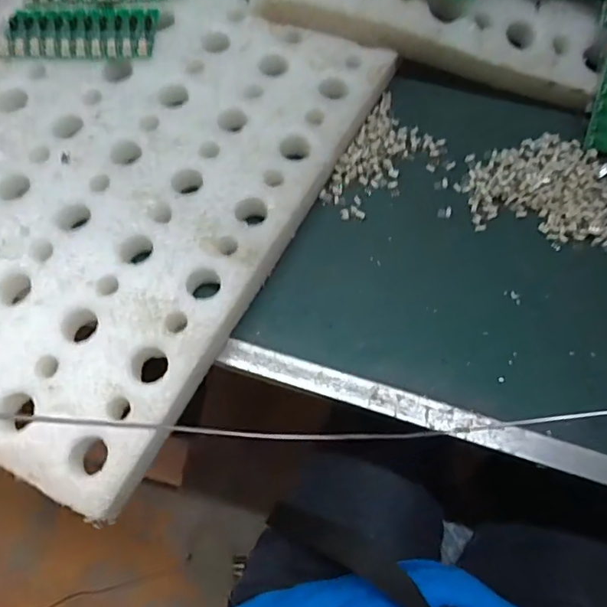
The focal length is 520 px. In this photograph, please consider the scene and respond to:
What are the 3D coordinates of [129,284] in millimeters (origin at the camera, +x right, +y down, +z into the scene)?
(-128, -14, 383)

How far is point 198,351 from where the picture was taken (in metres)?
0.361

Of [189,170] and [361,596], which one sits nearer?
[361,596]

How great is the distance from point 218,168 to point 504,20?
0.917ft

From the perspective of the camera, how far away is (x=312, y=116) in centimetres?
44.2

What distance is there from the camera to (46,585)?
99.2 cm

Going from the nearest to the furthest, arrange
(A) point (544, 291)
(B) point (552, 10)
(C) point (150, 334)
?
(C) point (150, 334)
(A) point (544, 291)
(B) point (552, 10)

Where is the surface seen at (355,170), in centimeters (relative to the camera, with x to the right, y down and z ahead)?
(4.5, -11.5, 45.2)

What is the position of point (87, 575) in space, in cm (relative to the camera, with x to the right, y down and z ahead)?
(-41.5, 52.4, 99.7)

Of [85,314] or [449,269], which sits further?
[449,269]

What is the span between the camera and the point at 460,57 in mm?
446

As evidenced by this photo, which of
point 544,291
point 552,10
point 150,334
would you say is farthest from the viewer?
point 552,10

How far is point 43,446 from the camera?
340mm

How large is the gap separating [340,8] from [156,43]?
16.9 centimetres

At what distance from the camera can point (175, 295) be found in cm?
37.8

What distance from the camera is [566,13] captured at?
17.62 inches

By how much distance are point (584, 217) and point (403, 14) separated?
0.230 metres

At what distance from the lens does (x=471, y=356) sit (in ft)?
1.282

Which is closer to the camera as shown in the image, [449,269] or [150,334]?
[150,334]

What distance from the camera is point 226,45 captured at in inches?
18.70

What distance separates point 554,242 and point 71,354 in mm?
379

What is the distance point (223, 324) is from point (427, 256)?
17.4 cm

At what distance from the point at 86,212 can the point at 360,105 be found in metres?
0.243
